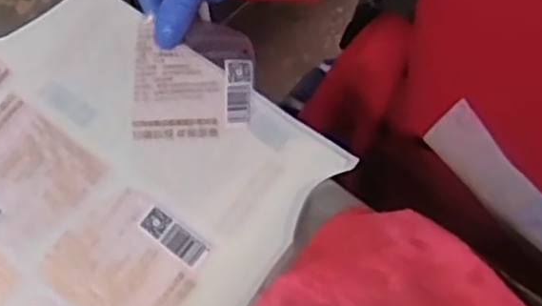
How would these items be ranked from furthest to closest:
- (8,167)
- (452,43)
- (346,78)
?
1. (346,78)
2. (8,167)
3. (452,43)

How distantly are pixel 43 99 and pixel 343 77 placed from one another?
0.749 ft

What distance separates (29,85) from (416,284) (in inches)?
9.52

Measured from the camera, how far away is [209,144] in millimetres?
376

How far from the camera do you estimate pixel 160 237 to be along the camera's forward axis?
14.30 inches

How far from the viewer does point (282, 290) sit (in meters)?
0.323

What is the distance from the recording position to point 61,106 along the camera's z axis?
0.387 m

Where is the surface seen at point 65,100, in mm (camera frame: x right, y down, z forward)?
(-117, -30, 389)

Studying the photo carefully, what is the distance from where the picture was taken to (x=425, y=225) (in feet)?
1.014

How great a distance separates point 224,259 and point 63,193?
9.6 centimetres

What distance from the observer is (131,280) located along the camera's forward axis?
35.8cm

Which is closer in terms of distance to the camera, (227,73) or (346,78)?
(227,73)

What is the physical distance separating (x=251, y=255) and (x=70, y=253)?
0.097m

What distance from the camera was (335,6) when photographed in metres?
1.131

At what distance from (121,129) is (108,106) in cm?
1.6

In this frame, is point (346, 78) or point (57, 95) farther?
point (346, 78)

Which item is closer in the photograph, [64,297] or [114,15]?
[64,297]

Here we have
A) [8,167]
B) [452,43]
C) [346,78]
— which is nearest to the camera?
[452,43]

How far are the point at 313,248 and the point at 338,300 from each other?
0.035 meters

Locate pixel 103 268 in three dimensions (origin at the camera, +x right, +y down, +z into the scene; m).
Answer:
(-0.088, 0.061, 0.361)

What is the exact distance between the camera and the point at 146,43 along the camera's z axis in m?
0.394

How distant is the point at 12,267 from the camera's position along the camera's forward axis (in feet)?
1.190

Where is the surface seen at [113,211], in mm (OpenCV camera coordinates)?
(-85, 31, 369)
